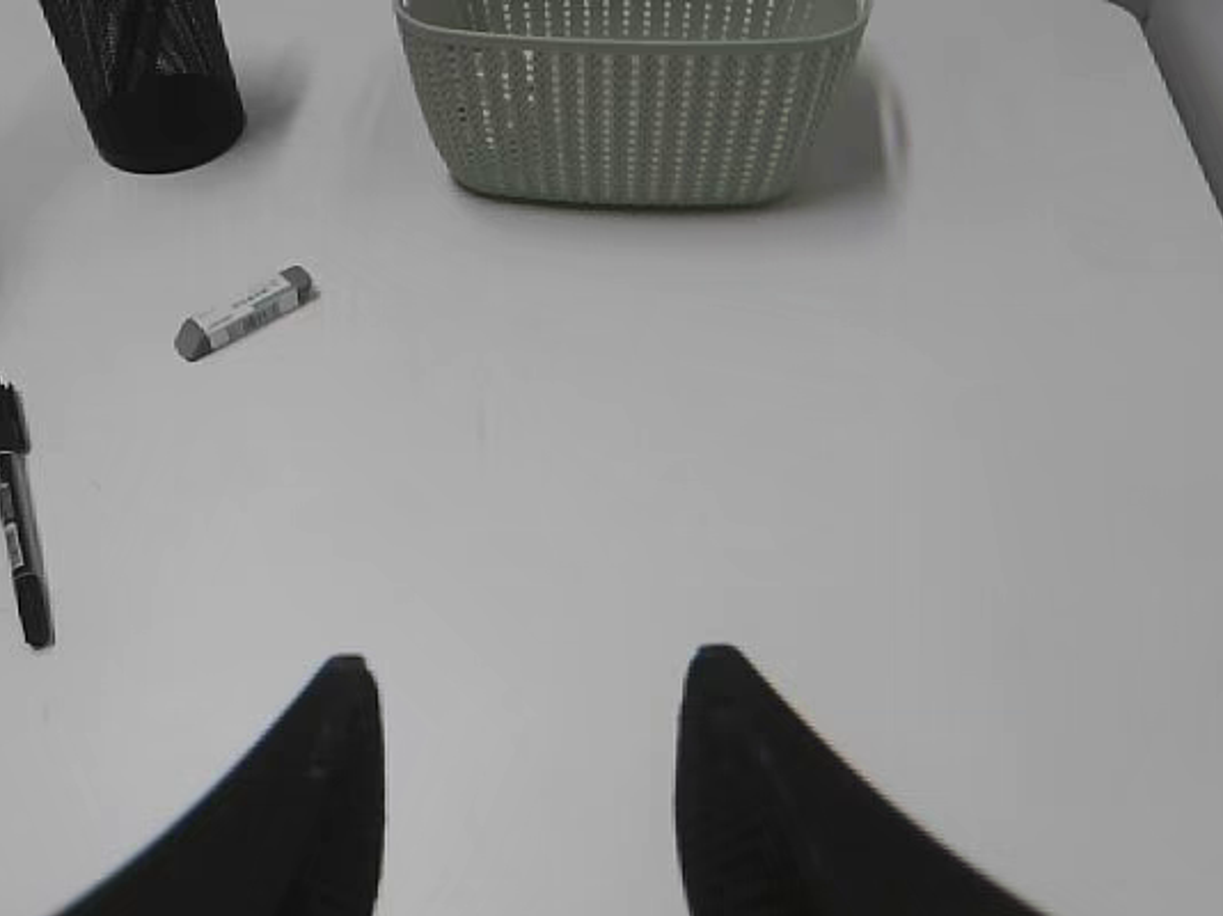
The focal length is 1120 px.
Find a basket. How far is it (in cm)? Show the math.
Pixel: (557, 101)
Opposite edges: (420, 103), (830, 103)
Size in the image = 830 - 420 = 410 px
Actual size ~ 18.3 cm
Depth = focal length * actual size / size in the image = 1120 * 18.3 / 410 = 50.0 cm
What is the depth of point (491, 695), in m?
0.374
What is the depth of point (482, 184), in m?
0.543
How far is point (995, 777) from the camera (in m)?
0.352
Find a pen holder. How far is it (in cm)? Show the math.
Pixel: (145, 62)
Opposite edges: (77, 94), (228, 54)
Size in the image = sqrt((228 - 77)**2 + (94 - 54)**2) = 156 px
Actual size ~ 7.4 cm
Depth = focal length * actual size / size in the image = 1120 * 7.4 / 156 = 53.1 cm
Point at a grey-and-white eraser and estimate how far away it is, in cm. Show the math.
Pixel: (278, 296)
Opposite edges: (176, 347), (311, 279)
Size in the image = sqrt((311 - 176)**2 + (347 - 279)**2) = 151 px
Actual size ~ 6.5 cm
Depth = focal length * actual size / size in the image = 1120 * 6.5 / 151 = 48.2 cm
